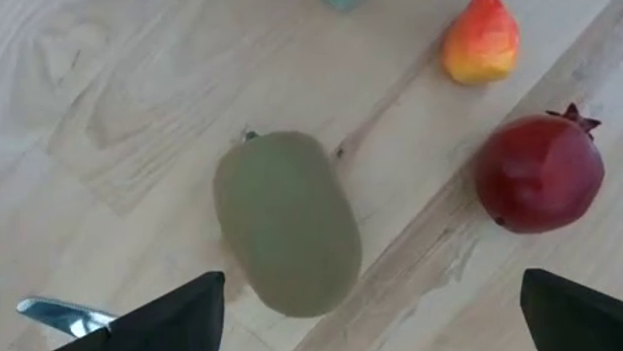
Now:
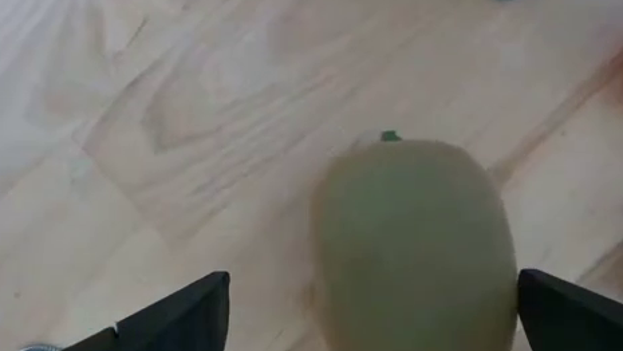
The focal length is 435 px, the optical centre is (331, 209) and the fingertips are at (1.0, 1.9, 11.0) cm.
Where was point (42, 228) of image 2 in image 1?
[23, 212]
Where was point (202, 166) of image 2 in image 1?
[136, 156]
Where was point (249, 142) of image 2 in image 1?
[168, 135]
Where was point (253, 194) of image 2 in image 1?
[175, 173]
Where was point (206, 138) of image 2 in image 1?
[136, 135]
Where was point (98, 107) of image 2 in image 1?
[53, 120]
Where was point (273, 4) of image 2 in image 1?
[174, 32]
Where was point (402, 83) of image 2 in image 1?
[275, 81]
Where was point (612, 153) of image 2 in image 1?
[437, 115]
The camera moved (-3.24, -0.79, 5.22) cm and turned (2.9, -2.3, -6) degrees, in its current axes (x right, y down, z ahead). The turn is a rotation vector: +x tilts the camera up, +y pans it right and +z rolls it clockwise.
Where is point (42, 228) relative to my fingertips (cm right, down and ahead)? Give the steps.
Match in image 1: (23, 212)
Lens distortion: small
Without the rotation = (23, 212) rotated by (-2.9, 2.3, 6) degrees = (49, 203)
Disparity in y = 203 - 228 = -25 px
Pixels from centre = 203 - 209 = -6 px
Depth = (focal length · move down - pixels from centre · move ahead) / disparity = (435 · (-0.79) - (-6) · 5.22) / (-25) = (-343.65 - (-31.32)) / (-25) = -312.33 / (-25) = 12.5 cm
Right of the camera = (x - centre x) · depth / focal length = (42 - 331) · 12.5 / 435 = -8.3 cm
Down from the camera = (y - centre y) · depth / focal length = (228 - 209) · 12.5 / 435 = 0.5 cm
From the fingertips = (right, down, depth) - fingertips = (-8.3, 0.5, 12.5) - (1.0, 1.9, 11.0) = (-9.3, -1.4, 1.5) cm
Between the fingers? no
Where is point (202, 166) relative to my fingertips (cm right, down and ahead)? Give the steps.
Match in image 1: (136, 156)
Lens distortion: small
Without the rotation = (136, 156) rotated by (-2.9, 2.3, 6) degrees = (163, 160)
Disparity in x = 163 - 202 = -39 px
Pixels from centre = 163 - 331 = -168 px
Depth = (focal length · move right - pixels from centre · move ahead) / disparity = (435 · (-3.24) - (-168) · 5.22) / (-39) = (-1409.4 - (-876.96)) / (-39) = -532.44 / (-39) = 13.7 cm
Right of the camera = (x - centre x) · depth / focal length = (202 - 331) · 13.7 / 435 = -4.1 cm
Down from the camera = (y - centre y) · depth / focal length = (166 - 209) · 13.7 / 435 = -1.4 cm
From the fingertips = (right, down, depth) - fingertips = (-4.1, -1.4, 13.7) - (1.0, 1.9, 11.0) = (-5.1, -3.3, 2.7) cm
Between the fingers? no
